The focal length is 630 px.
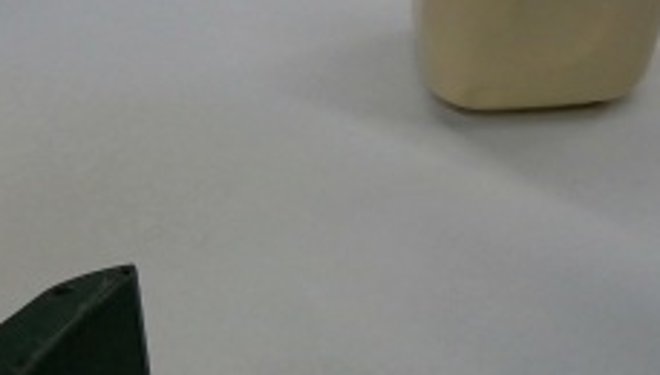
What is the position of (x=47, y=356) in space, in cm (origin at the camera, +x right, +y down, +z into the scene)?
(-3.0, 1.8, 6.9)

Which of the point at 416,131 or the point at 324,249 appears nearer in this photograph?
the point at 324,249

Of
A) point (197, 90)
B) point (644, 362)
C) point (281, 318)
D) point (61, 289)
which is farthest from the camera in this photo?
point (197, 90)

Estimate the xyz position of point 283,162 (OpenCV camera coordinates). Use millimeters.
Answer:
(-15, -8, 223)

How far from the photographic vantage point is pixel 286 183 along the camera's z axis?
0.215 m

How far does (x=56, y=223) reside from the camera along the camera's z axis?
0.212m

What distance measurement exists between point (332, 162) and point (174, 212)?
55mm

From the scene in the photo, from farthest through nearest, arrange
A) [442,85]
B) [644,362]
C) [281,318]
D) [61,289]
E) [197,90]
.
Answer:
[197,90], [442,85], [281,318], [644,362], [61,289]

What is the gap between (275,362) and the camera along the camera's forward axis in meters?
0.162

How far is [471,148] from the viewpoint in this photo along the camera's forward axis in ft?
0.717

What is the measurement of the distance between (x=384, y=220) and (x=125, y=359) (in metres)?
0.122

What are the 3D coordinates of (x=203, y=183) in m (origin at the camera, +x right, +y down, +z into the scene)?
(-0.043, -0.001, 0.219)

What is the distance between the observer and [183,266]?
0.627 ft

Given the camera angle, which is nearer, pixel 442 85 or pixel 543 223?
pixel 543 223

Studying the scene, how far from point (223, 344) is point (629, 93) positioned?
0.175 metres

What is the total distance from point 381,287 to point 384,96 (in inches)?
3.73

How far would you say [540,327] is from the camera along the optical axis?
0.528 feet

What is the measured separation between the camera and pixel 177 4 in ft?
1.054

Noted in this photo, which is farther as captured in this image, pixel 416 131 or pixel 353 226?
pixel 416 131

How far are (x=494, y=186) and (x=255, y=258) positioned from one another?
0.081 m

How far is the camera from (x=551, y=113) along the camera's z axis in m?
0.229

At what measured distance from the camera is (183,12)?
12.36 inches

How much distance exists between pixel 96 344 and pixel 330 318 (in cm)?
9.9
